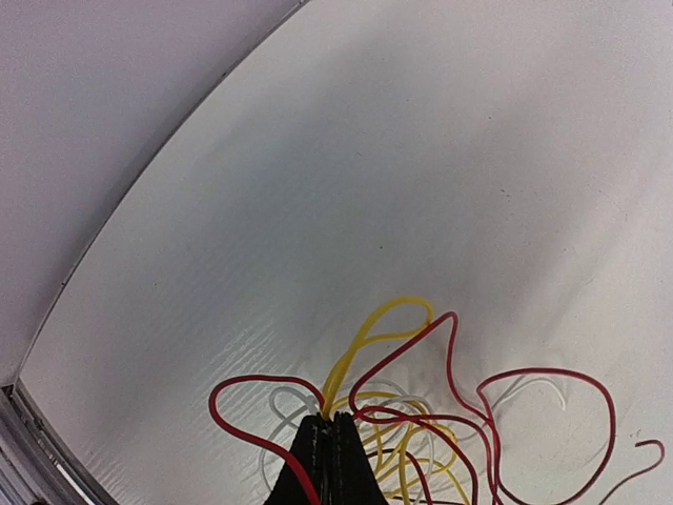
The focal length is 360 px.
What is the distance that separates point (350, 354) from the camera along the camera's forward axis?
0.150 metres

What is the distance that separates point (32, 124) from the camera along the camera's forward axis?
10.4 centimetres

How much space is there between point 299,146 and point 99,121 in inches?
3.73

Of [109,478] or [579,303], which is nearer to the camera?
[579,303]

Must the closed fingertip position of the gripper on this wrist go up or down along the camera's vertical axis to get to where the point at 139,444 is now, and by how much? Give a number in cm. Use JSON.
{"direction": "down", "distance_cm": 6.0}

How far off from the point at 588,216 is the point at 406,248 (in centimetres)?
9.2

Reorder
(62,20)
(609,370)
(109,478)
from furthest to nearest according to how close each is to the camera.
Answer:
(109,478)
(609,370)
(62,20)

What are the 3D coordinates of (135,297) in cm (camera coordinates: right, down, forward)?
(-9.7, 2.6, 16.5)

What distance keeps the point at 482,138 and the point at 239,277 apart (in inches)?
4.95

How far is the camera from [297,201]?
6.10 inches

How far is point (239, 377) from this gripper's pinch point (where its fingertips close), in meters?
0.076

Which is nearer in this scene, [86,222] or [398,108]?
[398,108]

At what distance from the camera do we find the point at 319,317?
0.153 meters

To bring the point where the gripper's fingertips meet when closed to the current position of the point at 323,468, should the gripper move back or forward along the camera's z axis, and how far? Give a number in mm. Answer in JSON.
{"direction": "back", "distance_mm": 21}

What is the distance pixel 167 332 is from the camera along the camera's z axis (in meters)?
0.162

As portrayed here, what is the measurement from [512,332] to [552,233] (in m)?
0.049

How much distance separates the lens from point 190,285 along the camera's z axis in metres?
0.161

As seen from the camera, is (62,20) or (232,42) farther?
(232,42)

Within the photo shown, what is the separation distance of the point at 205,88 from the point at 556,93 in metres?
0.177

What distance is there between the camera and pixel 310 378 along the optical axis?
152mm

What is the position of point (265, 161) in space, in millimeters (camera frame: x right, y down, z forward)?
(-27, -38, 157)

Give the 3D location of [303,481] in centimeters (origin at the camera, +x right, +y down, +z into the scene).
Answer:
(-0.4, 4.7, 6.1)

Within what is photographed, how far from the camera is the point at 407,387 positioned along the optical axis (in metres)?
0.147

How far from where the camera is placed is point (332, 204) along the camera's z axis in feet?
0.501

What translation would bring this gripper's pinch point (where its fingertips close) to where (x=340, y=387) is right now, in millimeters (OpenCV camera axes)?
(7, 9, 57)

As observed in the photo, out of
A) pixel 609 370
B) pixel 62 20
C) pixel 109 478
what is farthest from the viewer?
pixel 109 478

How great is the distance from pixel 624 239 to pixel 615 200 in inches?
0.77
